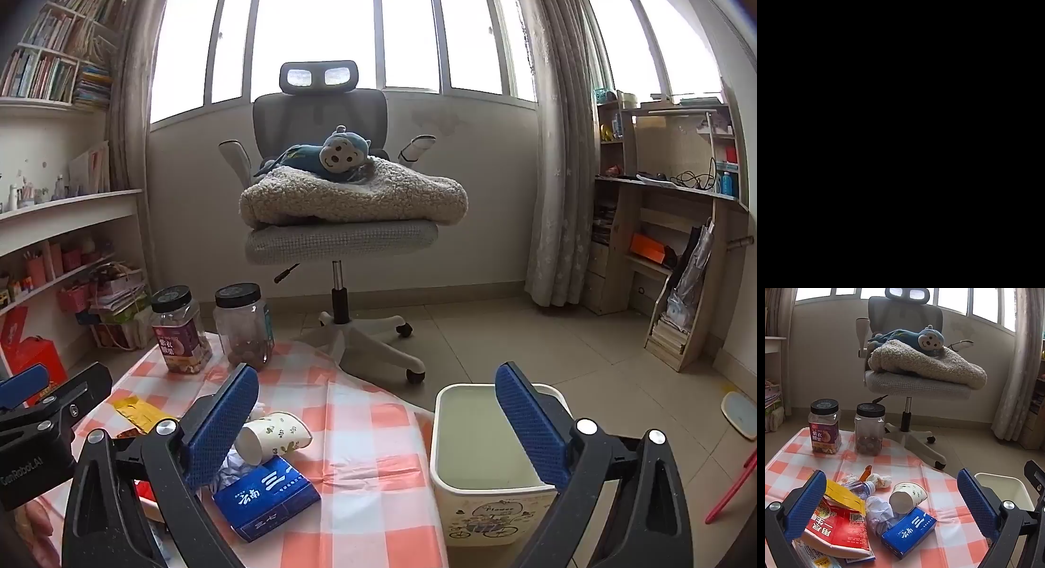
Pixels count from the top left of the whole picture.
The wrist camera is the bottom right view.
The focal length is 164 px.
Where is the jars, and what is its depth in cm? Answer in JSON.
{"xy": [869, 431], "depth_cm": 51.7}
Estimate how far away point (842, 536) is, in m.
0.223
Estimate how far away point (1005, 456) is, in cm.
110.1
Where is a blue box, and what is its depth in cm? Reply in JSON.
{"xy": [908, 531], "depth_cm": 26.2}
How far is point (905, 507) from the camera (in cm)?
30.8
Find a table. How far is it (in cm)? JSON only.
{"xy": [937, 561], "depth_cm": 23.2}
